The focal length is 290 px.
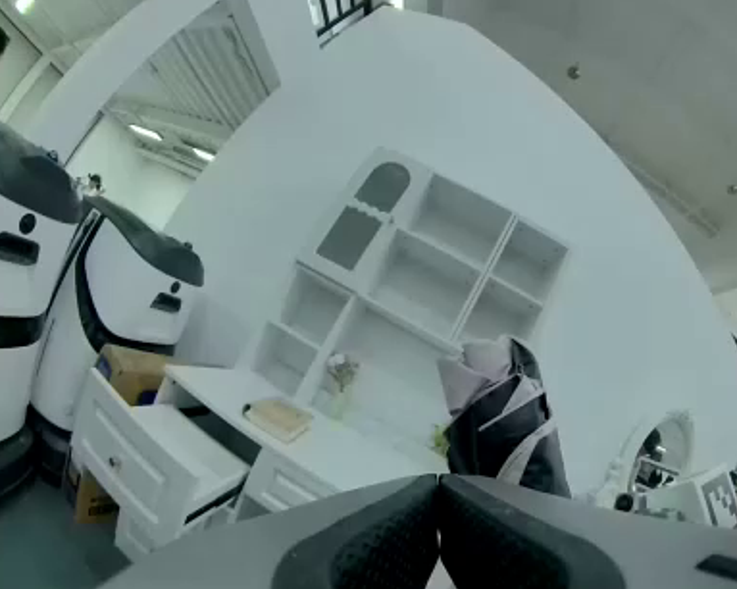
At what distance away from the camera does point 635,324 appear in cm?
120.7

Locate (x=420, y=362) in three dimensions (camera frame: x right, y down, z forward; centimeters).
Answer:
(24.0, 32.3, 133.0)

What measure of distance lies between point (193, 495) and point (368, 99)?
221.9cm

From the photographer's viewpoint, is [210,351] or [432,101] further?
[432,101]

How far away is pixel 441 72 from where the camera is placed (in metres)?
1.879

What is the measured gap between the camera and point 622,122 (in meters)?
2.664

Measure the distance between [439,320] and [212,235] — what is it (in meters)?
1.401

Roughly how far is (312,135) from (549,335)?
1847 millimetres

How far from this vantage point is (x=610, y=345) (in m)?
1.202

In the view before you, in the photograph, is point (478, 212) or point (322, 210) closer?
point (478, 212)

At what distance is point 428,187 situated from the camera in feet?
4.449

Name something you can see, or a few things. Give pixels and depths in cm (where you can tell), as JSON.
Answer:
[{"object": "umbrella", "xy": [503, 416], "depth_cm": 15.4}, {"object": "drawer", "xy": [156, 435]}]

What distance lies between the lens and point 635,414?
106.8 cm

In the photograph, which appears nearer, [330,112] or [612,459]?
[612,459]

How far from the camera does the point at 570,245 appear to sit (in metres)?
1.123

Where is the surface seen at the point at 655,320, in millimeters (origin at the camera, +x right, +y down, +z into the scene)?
(1667, 98, 1191)

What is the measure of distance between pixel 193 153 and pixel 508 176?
16.227 ft

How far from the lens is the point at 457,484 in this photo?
8.5 cm
